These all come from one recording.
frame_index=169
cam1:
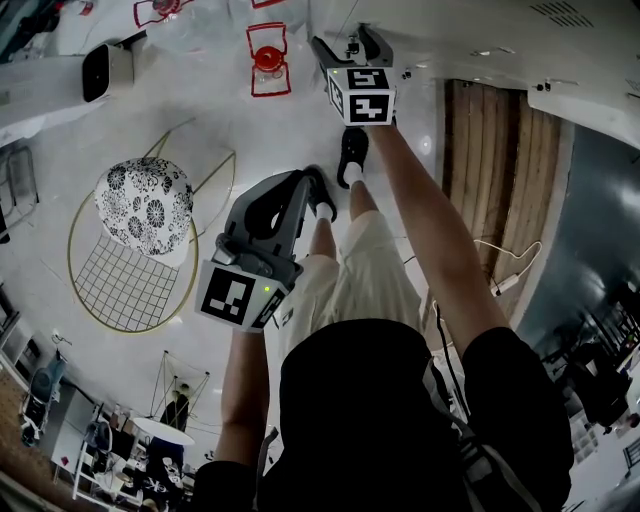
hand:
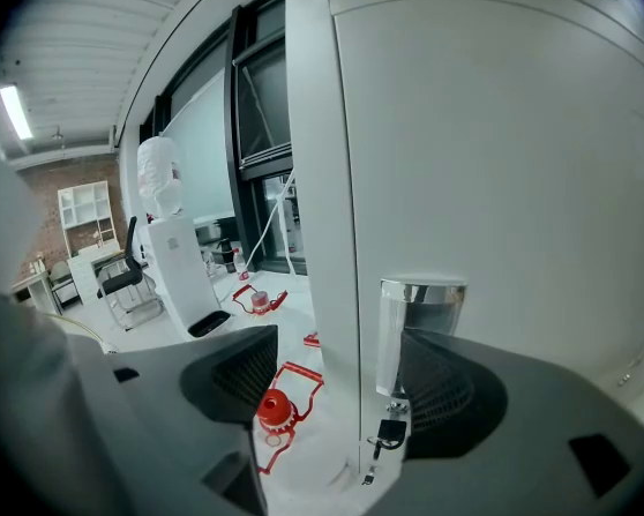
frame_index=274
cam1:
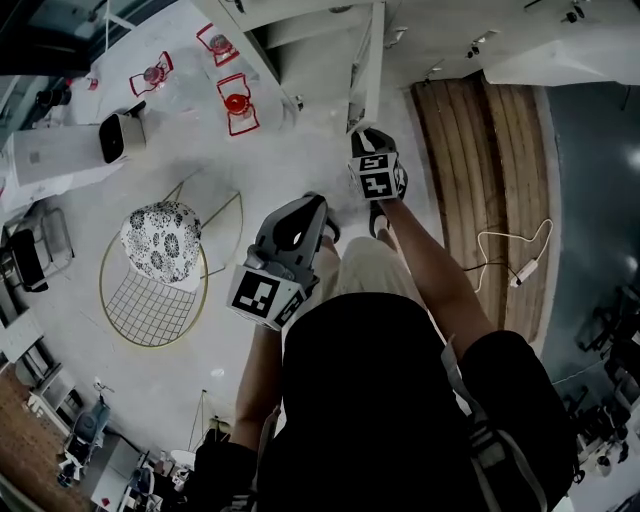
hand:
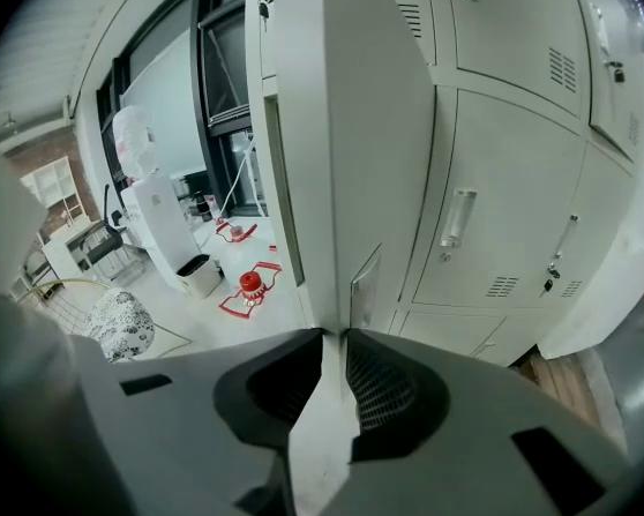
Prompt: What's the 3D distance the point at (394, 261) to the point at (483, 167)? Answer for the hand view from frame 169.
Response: 5.9cm

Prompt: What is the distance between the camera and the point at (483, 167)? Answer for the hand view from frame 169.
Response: 5.0cm

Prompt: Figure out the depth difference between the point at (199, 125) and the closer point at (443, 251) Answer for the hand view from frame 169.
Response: 107.5cm

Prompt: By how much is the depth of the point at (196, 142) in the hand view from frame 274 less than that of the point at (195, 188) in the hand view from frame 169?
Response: 34.9cm

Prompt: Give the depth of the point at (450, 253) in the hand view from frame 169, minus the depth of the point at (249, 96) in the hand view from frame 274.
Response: -14.5cm

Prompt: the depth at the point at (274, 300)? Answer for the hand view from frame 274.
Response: 54.6cm

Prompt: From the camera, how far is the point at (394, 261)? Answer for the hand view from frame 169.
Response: 8.0cm

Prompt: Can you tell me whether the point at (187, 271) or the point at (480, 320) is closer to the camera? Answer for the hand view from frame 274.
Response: The point at (480, 320)

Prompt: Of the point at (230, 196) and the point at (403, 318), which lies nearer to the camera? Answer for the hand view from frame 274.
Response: The point at (403, 318)

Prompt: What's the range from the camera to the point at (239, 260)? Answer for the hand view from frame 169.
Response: 105.0cm

